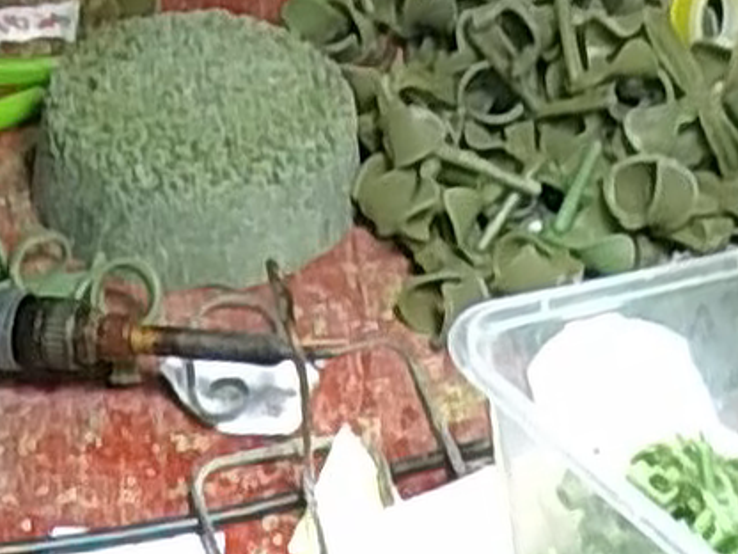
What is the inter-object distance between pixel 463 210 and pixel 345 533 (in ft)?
0.410

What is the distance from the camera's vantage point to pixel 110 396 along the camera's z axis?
0.395 meters

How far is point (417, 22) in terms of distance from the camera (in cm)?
53.6

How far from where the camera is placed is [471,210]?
1.436 ft

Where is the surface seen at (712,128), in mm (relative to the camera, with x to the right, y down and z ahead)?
(115, -50, 444)

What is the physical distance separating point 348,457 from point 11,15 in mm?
262

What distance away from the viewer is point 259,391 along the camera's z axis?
0.395 metres

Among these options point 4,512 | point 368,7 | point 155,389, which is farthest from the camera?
point 368,7

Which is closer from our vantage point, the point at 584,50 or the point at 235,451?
the point at 235,451

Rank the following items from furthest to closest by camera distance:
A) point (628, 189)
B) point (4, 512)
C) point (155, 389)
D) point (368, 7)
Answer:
1. point (368, 7)
2. point (628, 189)
3. point (155, 389)
4. point (4, 512)

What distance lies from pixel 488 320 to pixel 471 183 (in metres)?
0.142

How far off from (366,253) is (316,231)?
0.073ft

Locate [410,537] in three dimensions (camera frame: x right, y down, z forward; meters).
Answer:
(0.011, 0.069, 0.358)

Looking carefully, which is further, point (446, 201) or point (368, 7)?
point (368, 7)

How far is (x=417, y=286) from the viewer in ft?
1.400

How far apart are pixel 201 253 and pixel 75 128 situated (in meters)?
0.057

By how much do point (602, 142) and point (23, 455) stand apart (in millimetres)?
216

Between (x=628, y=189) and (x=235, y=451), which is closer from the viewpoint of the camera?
(x=235, y=451)

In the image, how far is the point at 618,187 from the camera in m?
0.441

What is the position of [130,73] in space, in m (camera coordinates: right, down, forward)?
(-0.080, -0.068, 0.440)

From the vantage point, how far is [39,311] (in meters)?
0.375

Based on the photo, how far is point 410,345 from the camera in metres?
0.427

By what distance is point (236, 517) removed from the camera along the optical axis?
36.9cm
